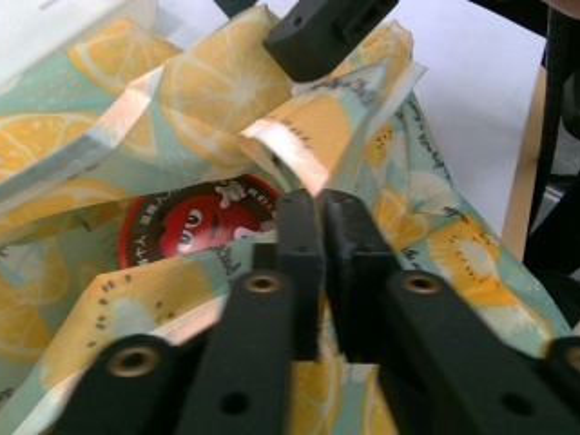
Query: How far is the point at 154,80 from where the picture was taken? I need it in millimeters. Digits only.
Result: 114
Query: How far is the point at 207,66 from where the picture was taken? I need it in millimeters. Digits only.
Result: 123
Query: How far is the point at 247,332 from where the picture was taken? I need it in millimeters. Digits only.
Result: 61
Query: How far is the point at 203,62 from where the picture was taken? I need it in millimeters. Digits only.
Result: 122
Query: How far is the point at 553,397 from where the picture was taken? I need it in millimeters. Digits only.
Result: 50
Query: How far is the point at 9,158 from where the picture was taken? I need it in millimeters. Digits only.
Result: 115
